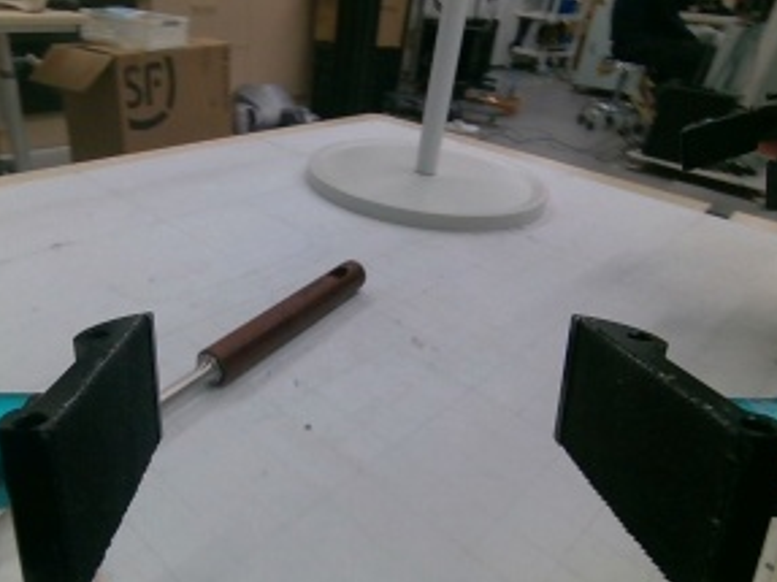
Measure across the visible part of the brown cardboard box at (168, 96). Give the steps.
Real size ~ 55.1 cm
Edges: (65, 103), (229, 92)
Size in pixels = sqrt((229 - 65)**2 + (103 - 92)**2) = 164 px
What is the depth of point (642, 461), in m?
0.085
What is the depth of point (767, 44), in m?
2.585
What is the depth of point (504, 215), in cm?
44.3
